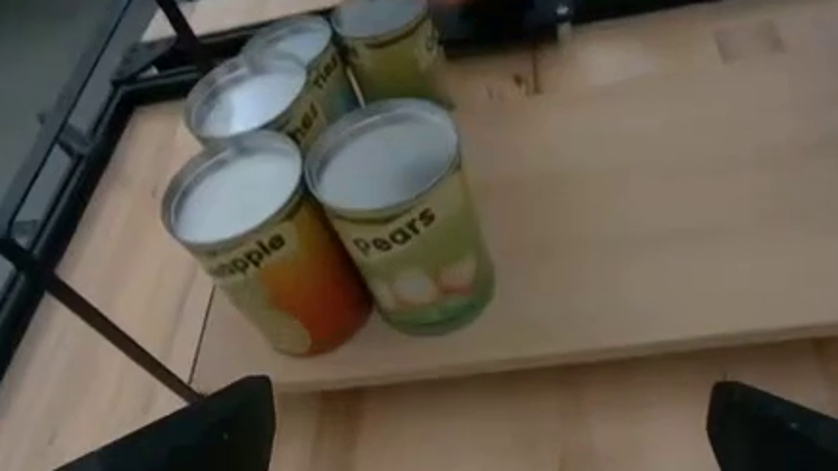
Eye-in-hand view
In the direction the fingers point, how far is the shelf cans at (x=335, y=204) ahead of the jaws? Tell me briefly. Roughly 15.9 centimetres.
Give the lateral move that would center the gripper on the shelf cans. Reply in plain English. 5.8 centimetres to the left to line up with the shelf cans.
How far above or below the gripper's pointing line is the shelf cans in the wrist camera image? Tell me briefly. A correction of 0.7 centimetres up.
